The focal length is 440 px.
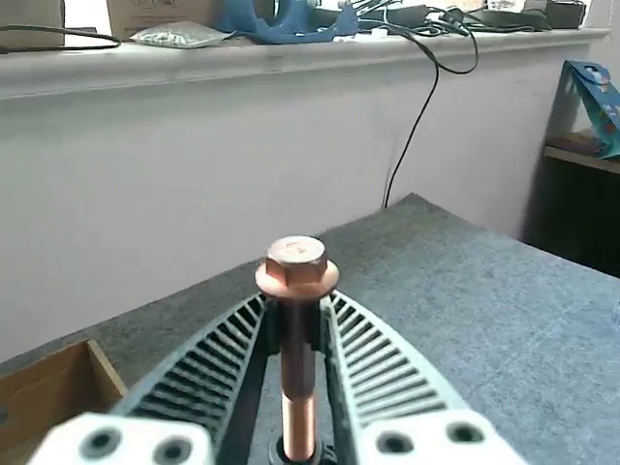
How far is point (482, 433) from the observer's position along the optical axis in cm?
7.3

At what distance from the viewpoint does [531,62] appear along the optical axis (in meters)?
0.795

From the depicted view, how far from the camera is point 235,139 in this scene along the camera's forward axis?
478mm

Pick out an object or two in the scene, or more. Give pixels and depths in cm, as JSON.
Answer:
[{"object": "copper bolt", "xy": [296, 319], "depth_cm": 11.1}]

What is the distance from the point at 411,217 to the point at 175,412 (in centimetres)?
64.7

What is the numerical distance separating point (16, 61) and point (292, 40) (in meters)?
0.242

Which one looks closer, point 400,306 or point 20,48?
point 20,48

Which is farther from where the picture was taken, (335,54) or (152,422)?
(335,54)

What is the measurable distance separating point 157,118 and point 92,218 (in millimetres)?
112

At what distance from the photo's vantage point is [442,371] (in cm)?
40.9

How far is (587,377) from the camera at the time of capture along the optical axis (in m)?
0.405

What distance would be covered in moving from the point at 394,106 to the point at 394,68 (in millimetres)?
52

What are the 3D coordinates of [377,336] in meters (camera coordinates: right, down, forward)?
(0.015, 0.024, 0.099)

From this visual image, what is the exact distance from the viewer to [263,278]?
0.386 feet

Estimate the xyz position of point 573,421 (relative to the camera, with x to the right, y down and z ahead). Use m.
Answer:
(0.218, 0.157, 0.360)

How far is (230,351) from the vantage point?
0.098 metres

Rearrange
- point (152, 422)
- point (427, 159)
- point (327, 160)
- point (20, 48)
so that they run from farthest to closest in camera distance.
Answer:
point (427, 159) > point (327, 160) > point (20, 48) > point (152, 422)

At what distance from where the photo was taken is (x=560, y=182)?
1111 millimetres
